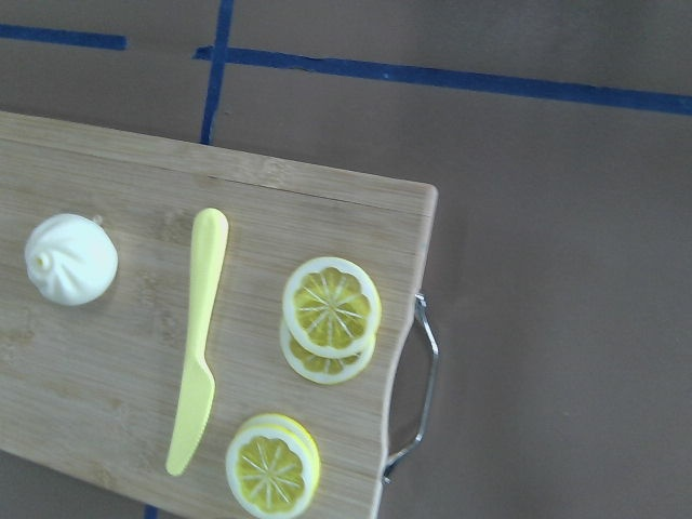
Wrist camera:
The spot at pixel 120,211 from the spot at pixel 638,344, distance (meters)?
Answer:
0.325 m
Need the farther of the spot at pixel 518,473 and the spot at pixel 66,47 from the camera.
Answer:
the spot at pixel 66,47
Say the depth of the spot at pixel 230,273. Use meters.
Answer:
0.312 m
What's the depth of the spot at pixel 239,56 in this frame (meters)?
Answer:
0.325 m
